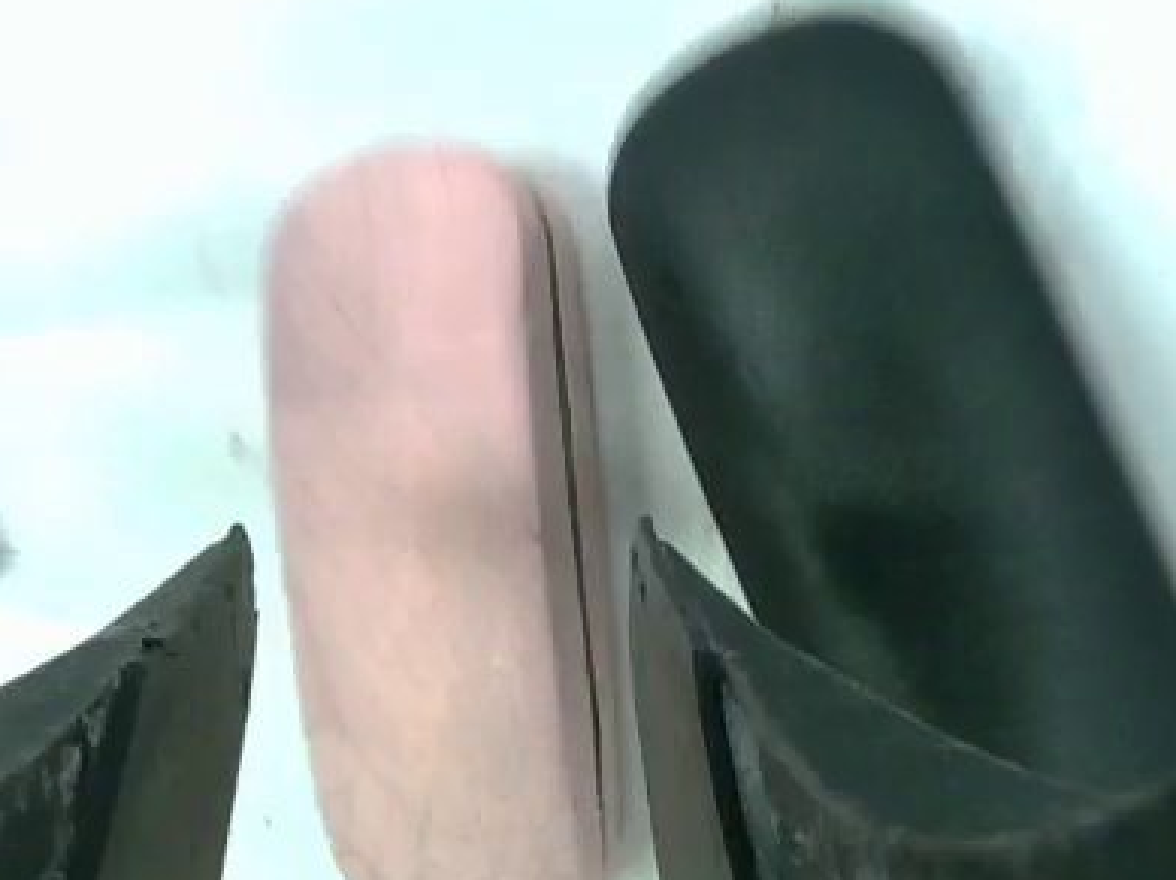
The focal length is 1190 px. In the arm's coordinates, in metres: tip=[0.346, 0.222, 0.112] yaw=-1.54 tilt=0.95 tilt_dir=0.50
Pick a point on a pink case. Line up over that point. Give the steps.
Pink case: pixel (424, 294)
Spot straight below the gripper: (710, 491)
Offset right in the picture ≈ -0.042 m
Offset up in the picture ≈ 0.038 m
Picture right, in the arm's axes = (cos(yaw), sin(yaw)) = (cos(-1.54), sin(-1.54)) = (0.031, -1.000)
Picture up, in the arm's axes = (-sin(yaw), cos(yaw)) = (1.000, 0.031)
Move = offset right × picture right + offset up × picture up = -0.042 × (0.031, -1.000) + 0.038 × (1.000, 0.031) = (0.037, 0.043) m
New position = tip + move = (0.346, 0.222) + (0.037, 0.043) = (0.383, 0.265) m
Length of the move = √(0.037² + 0.043²) = 0.057 m
Already lined up (within 0.02 m)? 0.057 ≥ 0.02, so no
